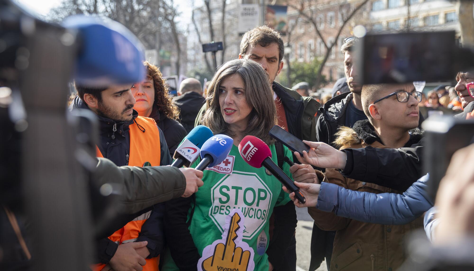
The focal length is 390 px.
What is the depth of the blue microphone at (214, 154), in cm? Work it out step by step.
Edges: (223, 134), (202, 170)
Physical size parallel to the image plane ≈ 23.6 cm
Size in the image = √((223 − 202)² + (170 − 134)²) = 42 px
Distance = focal length × physical size / size in the image = 390 × 23.6 / 42 = 219.1 cm
